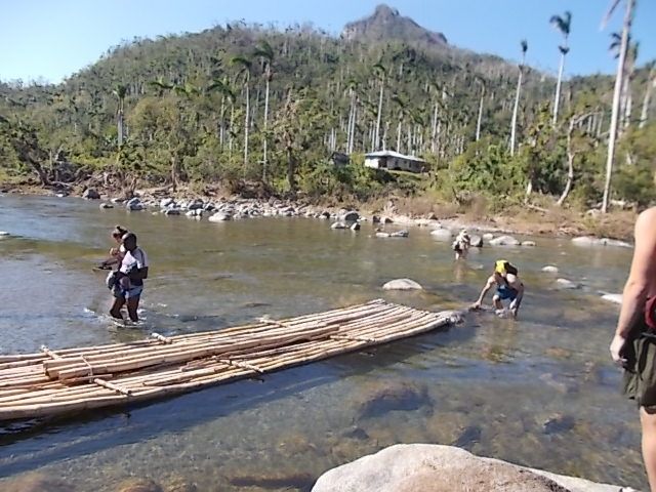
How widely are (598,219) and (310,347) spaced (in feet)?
97.8

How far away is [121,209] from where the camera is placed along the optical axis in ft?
137

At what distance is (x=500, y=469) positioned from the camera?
4.11 metres

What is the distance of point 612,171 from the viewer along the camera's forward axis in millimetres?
38062

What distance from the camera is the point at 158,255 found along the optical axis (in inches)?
798

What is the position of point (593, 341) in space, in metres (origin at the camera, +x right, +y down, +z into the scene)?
(5.04, 1.81, 11.70)

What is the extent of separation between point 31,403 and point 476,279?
1414 centimetres

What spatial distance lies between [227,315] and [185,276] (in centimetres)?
476

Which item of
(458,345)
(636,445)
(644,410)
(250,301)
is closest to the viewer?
(644,410)

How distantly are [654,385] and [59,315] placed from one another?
34.9 feet

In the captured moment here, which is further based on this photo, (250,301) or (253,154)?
(253,154)

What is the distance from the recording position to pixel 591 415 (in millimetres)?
7969

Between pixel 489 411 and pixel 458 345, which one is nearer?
pixel 489 411

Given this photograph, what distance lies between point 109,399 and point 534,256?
21.1 meters

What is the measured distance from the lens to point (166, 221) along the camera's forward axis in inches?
1310

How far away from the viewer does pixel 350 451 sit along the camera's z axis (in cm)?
654

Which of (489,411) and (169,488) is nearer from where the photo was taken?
(169,488)

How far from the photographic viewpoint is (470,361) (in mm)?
10031

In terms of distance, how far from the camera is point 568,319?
534 inches

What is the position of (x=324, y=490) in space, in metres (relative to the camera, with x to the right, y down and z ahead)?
(-0.03, 1.85, 4.68)

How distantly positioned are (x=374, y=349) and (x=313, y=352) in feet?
4.32

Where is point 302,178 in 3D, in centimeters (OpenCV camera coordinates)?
(-199, -533, 4903)

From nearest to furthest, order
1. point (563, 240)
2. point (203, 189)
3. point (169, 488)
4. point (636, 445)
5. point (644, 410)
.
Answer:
1. point (644, 410)
2. point (169, 488)
3. point (636, 445)
4. point (563, 240)
5. point (203, 189)
